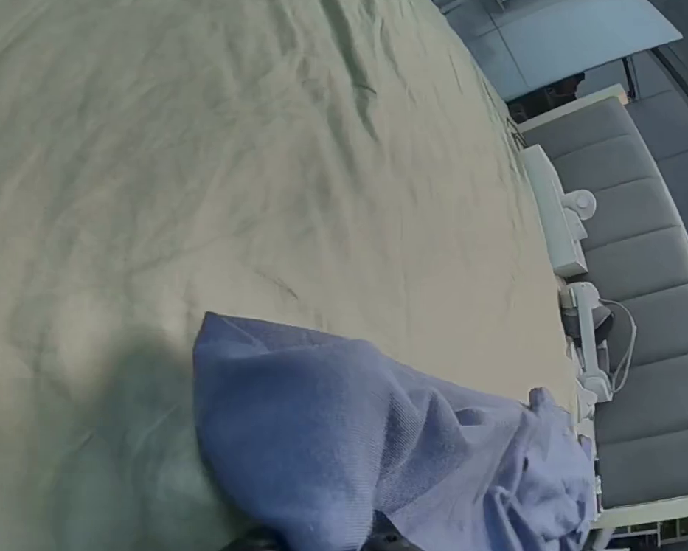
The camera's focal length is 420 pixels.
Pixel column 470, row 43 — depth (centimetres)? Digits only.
328.9
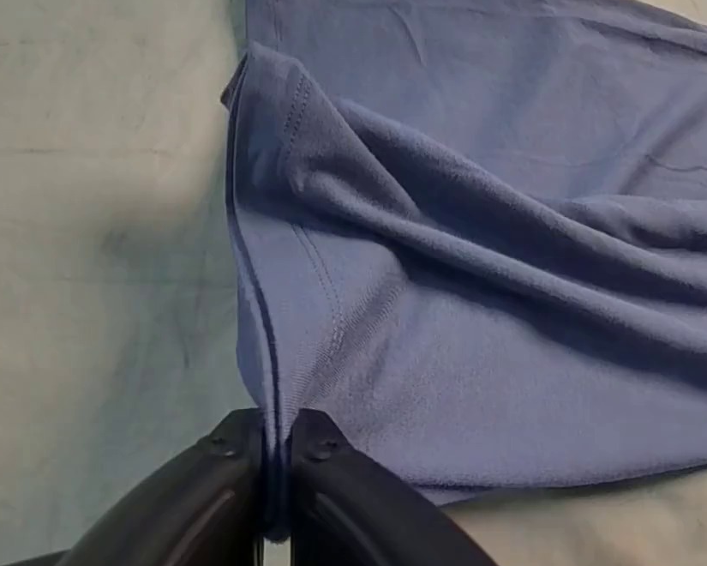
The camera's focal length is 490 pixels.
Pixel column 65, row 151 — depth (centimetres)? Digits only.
20.2
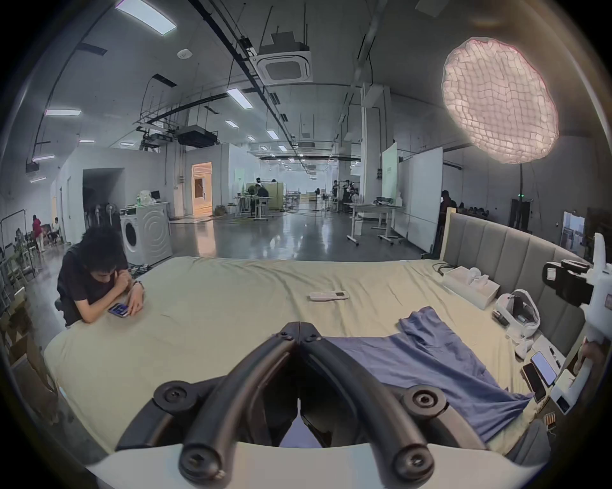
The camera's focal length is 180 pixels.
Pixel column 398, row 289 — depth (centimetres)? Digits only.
75.4
